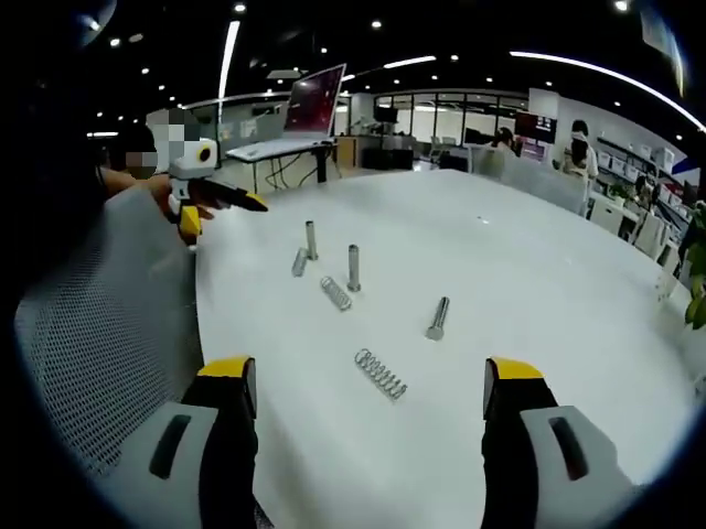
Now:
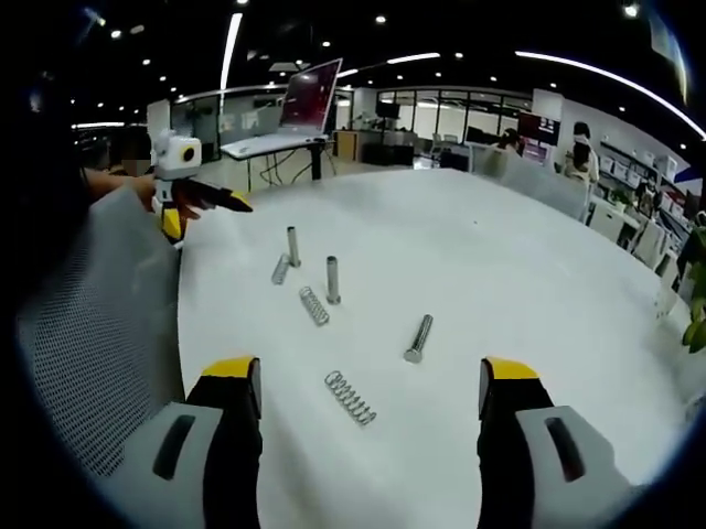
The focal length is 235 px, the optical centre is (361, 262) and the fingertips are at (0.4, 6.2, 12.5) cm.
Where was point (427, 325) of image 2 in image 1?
[445, 306]
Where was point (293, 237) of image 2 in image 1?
[312, 231]
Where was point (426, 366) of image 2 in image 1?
[446, 342]
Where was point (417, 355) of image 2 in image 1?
[439, 331]
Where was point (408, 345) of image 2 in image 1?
[429, 323]
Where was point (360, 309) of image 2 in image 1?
[379, 295]
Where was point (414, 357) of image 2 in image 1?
[435, 334]
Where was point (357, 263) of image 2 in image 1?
[373, 255]
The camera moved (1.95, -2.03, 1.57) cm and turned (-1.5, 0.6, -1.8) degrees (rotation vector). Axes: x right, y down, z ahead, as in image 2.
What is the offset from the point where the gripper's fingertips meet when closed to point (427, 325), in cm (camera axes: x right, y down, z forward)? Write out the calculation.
Match in image 1: (445, 306)
Lens distortion: small
With the camera's turn undone = (445, 306) rotated by (1.5, -0.6, 1.8) degrees = (441, 302)
Disparity in y = 302 - 325 = -23 px
Pixels from centre = 302 - 262 = 40 px
Depth = (focal length · move down - pixels from centre · move ahead) / disparity = (235 · (-2.03) - 40 · 1.57) / (-23) = (-477.05 - 62.8) / (-23) = -539.85 / (-23) = 23.5 cm
Right of the camera ≈ 7.0 cm
Down from the camera ≈ 6.7 cm
Offset = (right, down, depth) - fingertips = (7.0, 6.7, 23.5) - (0.4, 6.2, 12.5) = (6.6, 0.5, 11.0) cm
Would closing now pinch that exact spot? no
